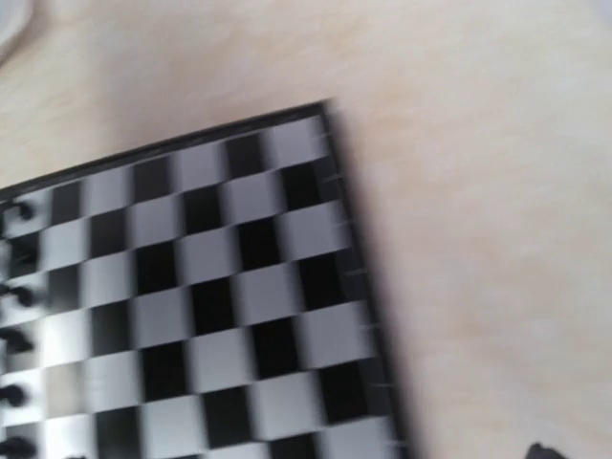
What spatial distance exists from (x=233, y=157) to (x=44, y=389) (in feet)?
0.610

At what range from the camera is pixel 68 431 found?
0.252 meters

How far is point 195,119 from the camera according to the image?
35.0 centimetres

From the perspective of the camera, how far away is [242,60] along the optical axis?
0.367 m

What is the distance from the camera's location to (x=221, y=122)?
1.132ft

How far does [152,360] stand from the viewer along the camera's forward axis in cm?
26.4

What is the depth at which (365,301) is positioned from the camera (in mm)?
265

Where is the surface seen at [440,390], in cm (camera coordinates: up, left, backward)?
(-8.9, -7.7, -25.7)

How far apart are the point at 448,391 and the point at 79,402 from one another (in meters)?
0.209

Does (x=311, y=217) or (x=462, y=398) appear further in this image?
(x=311, y=217)

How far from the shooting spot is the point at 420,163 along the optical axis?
1.025 ft

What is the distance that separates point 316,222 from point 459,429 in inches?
5.60

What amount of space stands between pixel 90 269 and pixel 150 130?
0.117 m

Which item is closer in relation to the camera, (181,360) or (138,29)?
(181,360)

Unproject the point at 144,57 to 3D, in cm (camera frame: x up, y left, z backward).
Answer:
(14.3, 13.1, -38.4)

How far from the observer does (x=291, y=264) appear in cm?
27.8

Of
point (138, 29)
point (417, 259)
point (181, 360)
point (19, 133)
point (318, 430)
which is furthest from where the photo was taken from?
point (138, 29)

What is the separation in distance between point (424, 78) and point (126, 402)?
29.0 cm

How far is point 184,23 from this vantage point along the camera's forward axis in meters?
0.395

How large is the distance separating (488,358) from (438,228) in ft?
0.273

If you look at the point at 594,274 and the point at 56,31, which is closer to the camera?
the point at 594,274

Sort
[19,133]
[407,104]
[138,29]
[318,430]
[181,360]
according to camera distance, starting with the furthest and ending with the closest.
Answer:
[138,29]
[19,133]
[407,104]
[181,360]
[318,430]

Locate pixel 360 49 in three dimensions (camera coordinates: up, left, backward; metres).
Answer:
(0.138, -0.045, -0.358)
